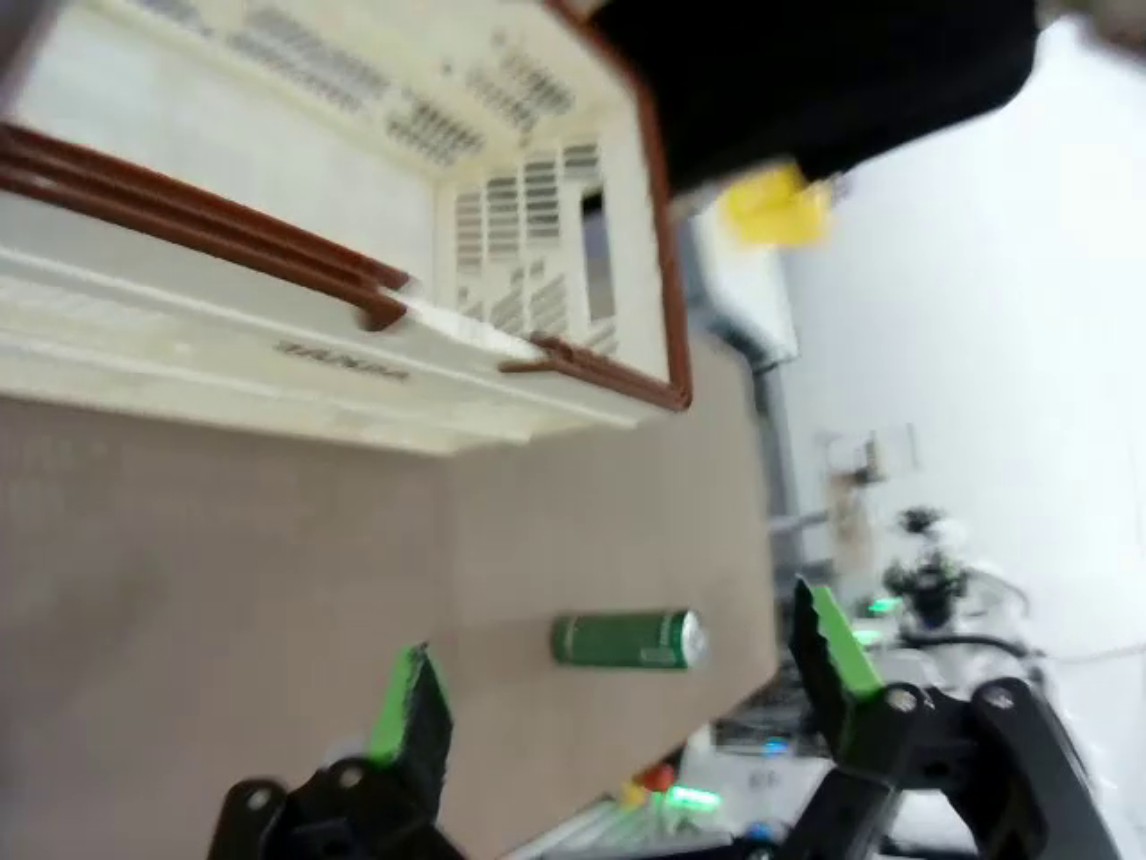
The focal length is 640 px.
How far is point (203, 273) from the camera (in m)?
0.163
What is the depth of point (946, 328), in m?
3.113
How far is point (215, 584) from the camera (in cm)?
31.6
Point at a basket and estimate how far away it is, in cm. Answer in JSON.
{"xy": [364, 223], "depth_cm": 43.5}
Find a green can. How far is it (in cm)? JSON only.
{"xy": [618, 640], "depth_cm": 51.7}
